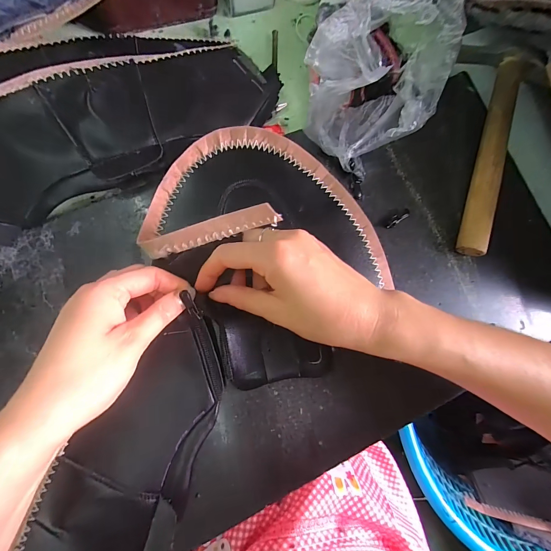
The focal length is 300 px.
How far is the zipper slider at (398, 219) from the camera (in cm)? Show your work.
Edges: (385, 227), (409, 210)
True size ≈ 2.9 cm
Size in the image = √((409 - 385)² + (227 - 210)²) = 29 px
Distance = focal length · true size / size in the image = 300 · 2.9 / 29 = 30.0 cm
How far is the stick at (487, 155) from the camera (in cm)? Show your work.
Edges: (514, 55), (469, 255)
True size ≈ 21.0 cm
Size in the image = √((514 - 469)² + (255 - 55)²) = 205 px
Distance = focal length · true size / size in the image = 300 · 21.0 / 205 = 30.7 cm
